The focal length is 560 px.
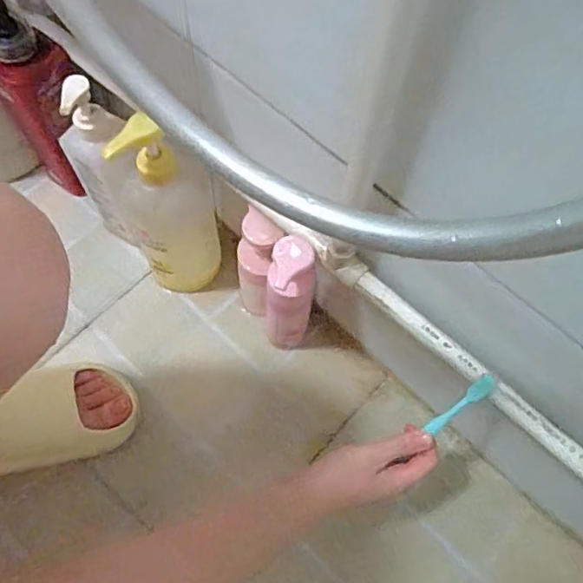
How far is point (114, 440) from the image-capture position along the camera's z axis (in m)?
0.578

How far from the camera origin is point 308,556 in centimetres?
56.9

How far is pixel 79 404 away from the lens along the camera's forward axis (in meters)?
0.575

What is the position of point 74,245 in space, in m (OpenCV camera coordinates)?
(-0.273, -0.058, 0.699)

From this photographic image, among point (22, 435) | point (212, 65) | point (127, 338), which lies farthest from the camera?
point (127, 338)

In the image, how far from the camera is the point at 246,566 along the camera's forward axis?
56.7 cm

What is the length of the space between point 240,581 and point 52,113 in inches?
21.07

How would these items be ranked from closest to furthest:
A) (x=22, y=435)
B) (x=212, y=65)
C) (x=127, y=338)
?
(x=212, y=65) < (x=22, y=435) < (x=127, y=338)

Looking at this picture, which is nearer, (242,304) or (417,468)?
(417,468)

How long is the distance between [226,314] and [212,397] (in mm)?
100

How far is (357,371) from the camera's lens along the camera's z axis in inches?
25.33

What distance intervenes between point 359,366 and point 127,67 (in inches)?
18.55

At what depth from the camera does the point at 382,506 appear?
0.581 meters

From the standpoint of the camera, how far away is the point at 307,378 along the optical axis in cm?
64.4

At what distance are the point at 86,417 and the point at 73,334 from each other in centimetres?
12.0

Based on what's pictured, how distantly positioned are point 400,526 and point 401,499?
26 millimetres

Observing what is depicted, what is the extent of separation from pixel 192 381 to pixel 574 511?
42.4cm

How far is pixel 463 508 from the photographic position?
57.5 cm

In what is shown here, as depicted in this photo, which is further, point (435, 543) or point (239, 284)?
point (239, 284)

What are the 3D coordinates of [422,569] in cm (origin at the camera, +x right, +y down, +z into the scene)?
(13.2, 28.1, 56.2)

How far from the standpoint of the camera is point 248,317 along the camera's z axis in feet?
2.187

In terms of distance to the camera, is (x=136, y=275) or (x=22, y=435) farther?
(x=136, y=275)

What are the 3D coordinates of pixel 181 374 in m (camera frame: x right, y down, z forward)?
(-0.127, 0.096, 0.642)
